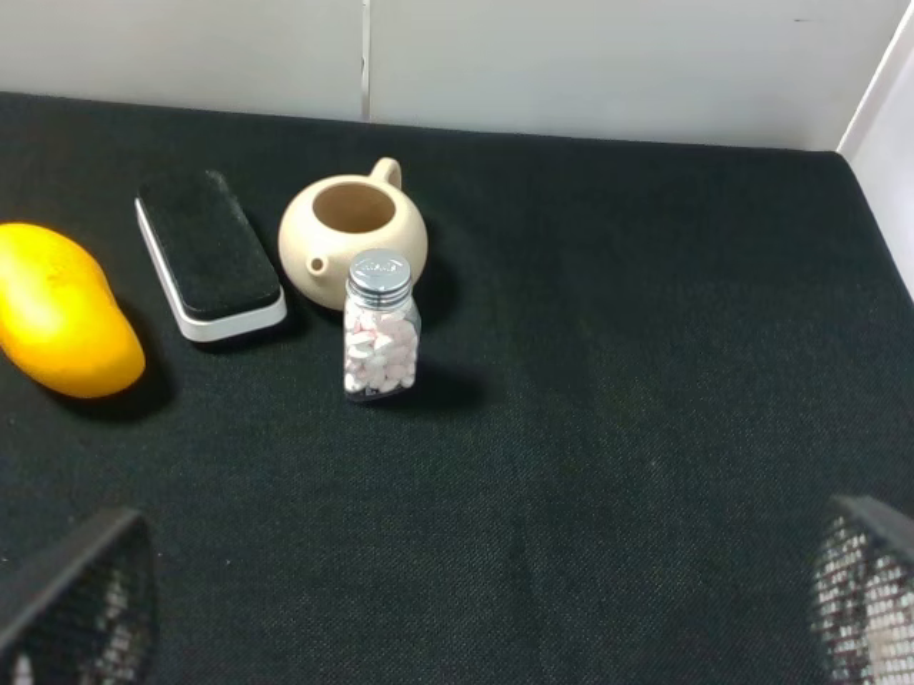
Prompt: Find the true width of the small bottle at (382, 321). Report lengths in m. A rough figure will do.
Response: 0.04

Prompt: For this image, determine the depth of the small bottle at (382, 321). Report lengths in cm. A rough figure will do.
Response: 44

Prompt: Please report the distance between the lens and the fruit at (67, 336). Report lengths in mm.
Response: 427

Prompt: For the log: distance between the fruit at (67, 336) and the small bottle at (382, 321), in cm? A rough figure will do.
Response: 15

